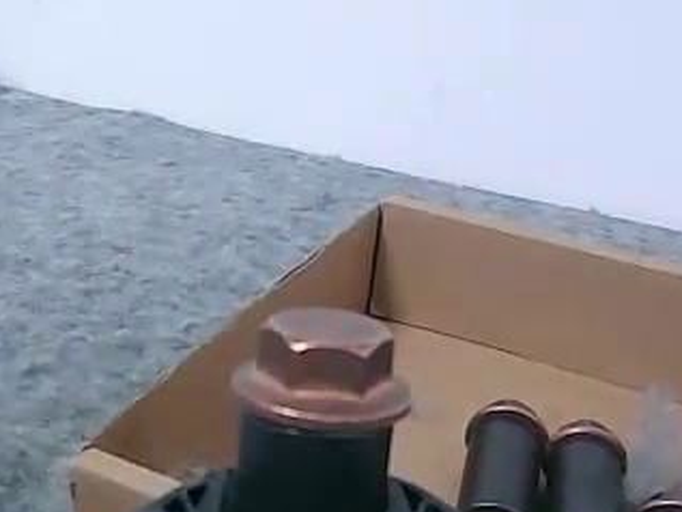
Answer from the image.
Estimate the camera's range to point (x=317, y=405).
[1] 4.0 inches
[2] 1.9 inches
1
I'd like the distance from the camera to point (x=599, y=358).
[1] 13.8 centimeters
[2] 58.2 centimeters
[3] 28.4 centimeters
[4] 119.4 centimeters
3
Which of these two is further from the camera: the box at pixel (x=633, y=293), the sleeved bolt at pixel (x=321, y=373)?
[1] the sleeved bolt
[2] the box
2
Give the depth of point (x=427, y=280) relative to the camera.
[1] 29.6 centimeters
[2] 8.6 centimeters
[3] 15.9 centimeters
1
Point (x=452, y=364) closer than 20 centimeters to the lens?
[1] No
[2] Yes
1
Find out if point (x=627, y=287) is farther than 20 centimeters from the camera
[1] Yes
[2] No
1
